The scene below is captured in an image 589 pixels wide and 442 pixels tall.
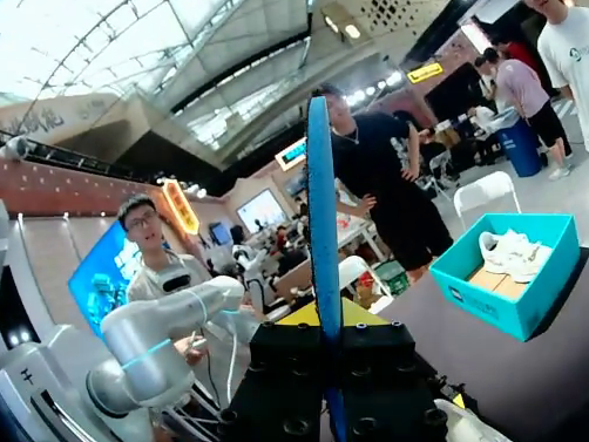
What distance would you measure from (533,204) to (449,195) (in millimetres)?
1756

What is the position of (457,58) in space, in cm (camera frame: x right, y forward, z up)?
(360.1, 384.0, 379.6)

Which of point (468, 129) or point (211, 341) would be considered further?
point (468, 129)

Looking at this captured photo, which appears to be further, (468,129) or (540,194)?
(468,129)

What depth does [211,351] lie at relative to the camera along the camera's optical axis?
2.964ft

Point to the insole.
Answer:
(322, 225)

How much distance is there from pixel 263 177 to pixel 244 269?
457.7 cm

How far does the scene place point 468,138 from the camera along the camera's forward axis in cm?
360.4

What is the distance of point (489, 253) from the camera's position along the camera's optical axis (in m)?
0.55

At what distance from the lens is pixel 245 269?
2952 millimetres

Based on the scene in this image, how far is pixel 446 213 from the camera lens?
2.95 meters

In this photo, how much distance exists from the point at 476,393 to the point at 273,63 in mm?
7111

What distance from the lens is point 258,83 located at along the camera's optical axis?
20.113 feet

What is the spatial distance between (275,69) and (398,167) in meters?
6.21

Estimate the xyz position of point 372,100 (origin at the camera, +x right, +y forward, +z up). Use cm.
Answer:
(186.4, 539.2, 301.5)

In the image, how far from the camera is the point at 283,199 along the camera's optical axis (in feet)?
23.55

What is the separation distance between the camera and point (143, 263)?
1.00 meters

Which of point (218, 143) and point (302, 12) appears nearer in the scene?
point (302, 12)
